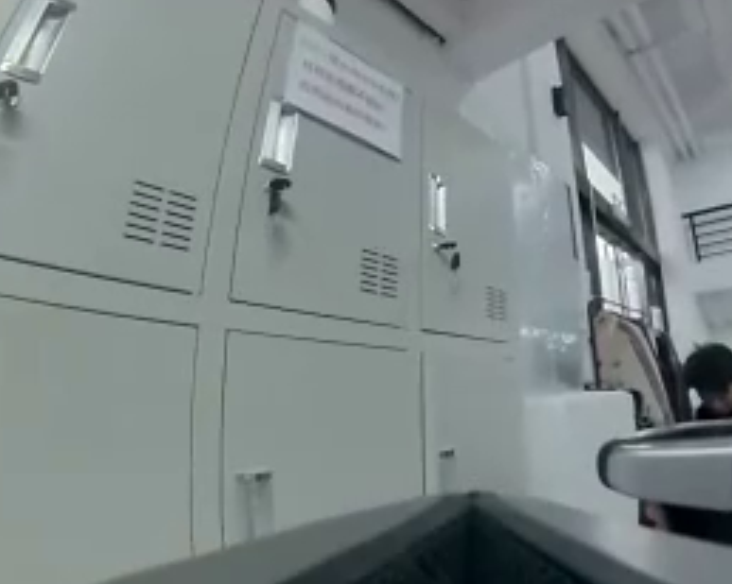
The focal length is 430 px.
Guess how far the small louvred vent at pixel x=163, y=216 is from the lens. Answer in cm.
Roughly 42.2cm.
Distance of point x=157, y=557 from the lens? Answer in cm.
Roughly 35.6cm.
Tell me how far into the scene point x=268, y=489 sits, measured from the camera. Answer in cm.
Roughly 44.1cm.
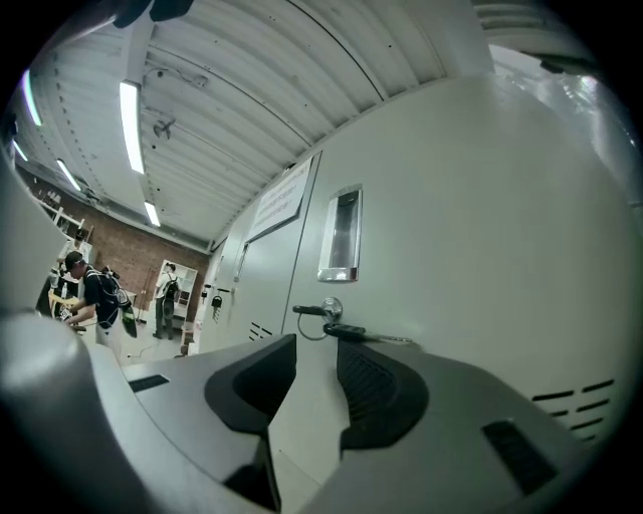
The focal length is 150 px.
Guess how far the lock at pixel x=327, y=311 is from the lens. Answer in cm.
Roughly 11.7cm.
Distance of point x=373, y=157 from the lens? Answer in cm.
Roughly 14.4cm.
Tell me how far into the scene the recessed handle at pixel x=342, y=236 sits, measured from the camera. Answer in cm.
Roughly 13.1cm.
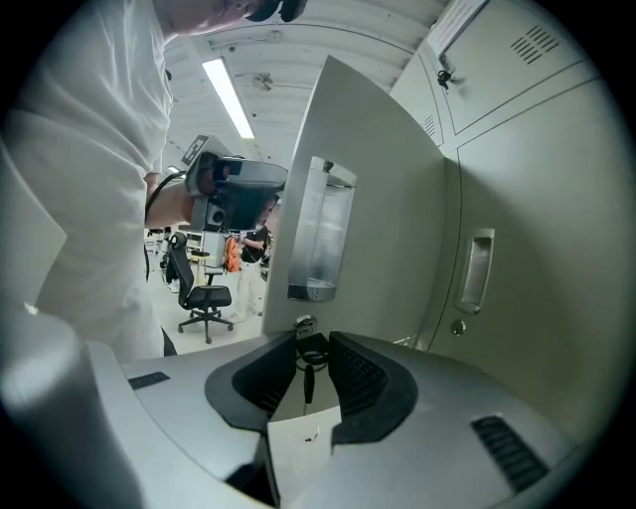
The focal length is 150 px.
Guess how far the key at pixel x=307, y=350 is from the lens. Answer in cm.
Roughly 10.0cm.
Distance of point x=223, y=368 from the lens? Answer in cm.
Roughly 5.1cm.
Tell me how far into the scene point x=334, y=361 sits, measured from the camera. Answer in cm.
Roughly 9.6cm.
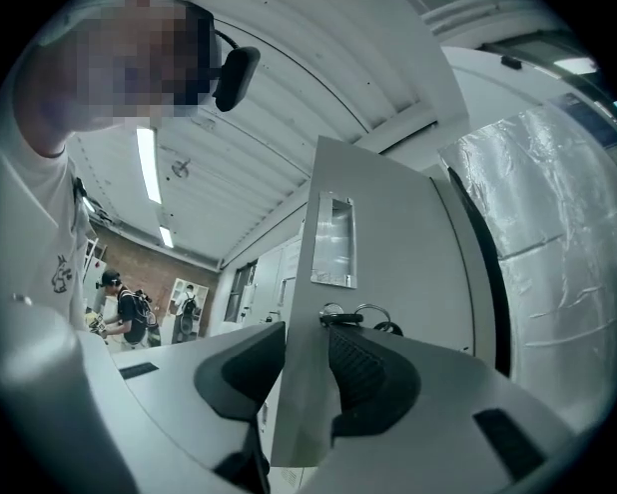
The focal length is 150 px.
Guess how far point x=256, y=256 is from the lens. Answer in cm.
Roughly 315.2cm.
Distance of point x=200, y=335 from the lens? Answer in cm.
Roughly 348.3cm.
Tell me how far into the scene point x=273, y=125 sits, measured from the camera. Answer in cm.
Roughly 104.9cm.
